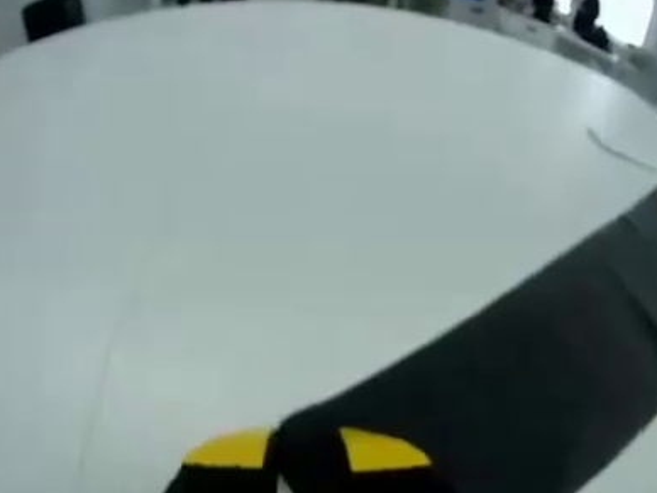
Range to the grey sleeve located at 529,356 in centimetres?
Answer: Roughly 14.3 cm.
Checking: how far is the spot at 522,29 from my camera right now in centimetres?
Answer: I'd estimate 175.8 cm.
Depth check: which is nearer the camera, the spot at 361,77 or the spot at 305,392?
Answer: The spot at 305,392 is in front.
